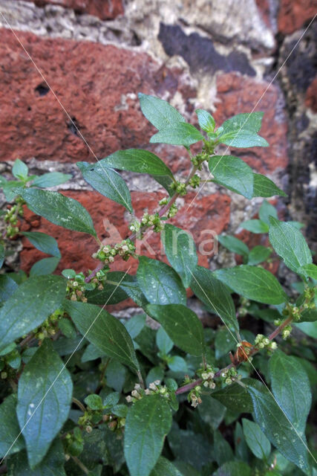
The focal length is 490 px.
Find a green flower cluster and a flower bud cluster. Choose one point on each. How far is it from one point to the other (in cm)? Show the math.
Green flower cluster: at (115, 251), depth ~ 33.6 cm
Flower bud cluster: at (148, 391), depth ~ 33.6 cm
Gap in the image plane ~ 9.8 cm
Depth gap = 33.6 - 33.6 = 0.0 cm
Straight-line distance = sqrt(gap in the image plane**2 + depth gap**2) = sqrt(9.8**2 + 0.0**2) = 9.8 cm
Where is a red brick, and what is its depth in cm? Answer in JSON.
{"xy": [115, 212], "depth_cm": 48.4}
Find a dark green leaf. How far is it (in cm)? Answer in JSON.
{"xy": [43, 400], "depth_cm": 29.8}
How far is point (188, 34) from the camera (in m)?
0.51
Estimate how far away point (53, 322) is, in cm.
33.7
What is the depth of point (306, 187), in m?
0.56
